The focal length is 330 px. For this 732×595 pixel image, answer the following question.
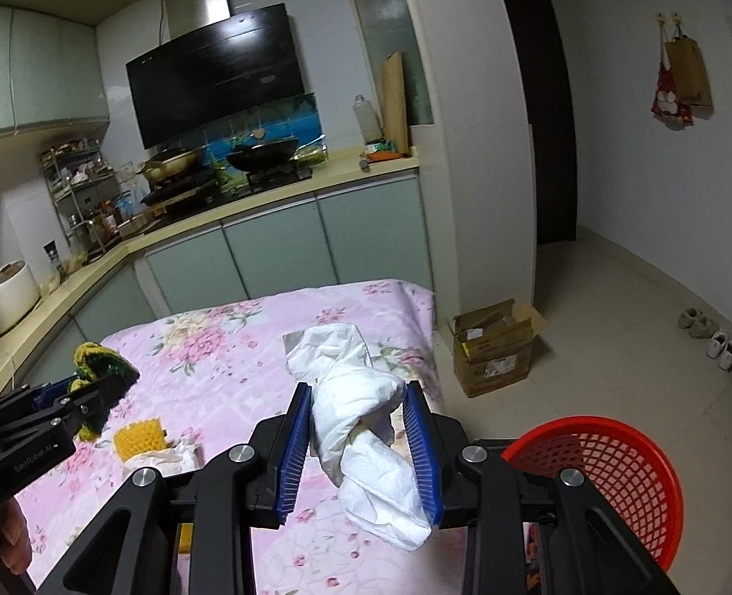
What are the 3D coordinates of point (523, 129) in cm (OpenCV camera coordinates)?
(48.8, -52.5, 84.6)

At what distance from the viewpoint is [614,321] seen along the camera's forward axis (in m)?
1.245

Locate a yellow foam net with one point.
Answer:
(139, 435)

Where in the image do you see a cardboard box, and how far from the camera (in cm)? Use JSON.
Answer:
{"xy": [496, 346], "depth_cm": 102.3}

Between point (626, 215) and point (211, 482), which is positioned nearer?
point (211, 482)

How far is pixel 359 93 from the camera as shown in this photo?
1.429 m

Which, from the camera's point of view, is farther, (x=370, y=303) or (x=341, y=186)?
(x=341, y=186)

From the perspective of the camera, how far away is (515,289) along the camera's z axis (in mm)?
1123

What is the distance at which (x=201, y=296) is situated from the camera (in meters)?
1.212

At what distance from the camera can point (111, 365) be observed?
0.165 metres

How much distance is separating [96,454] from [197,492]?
0.428 m

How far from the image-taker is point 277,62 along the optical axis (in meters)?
1.199

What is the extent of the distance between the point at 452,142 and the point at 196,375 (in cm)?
85.6

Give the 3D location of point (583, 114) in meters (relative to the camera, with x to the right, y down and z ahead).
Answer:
(1.407, -1.198, 1.543)

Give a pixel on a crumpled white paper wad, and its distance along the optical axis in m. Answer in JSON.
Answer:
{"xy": [362, 411], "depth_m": 0.100}

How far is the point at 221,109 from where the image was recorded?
1.257m

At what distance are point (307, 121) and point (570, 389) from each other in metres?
1.653

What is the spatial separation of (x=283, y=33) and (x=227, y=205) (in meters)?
0.905

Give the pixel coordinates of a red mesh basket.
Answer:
(608,470)

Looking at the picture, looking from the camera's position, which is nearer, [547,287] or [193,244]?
[193,244]

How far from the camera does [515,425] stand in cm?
95.9
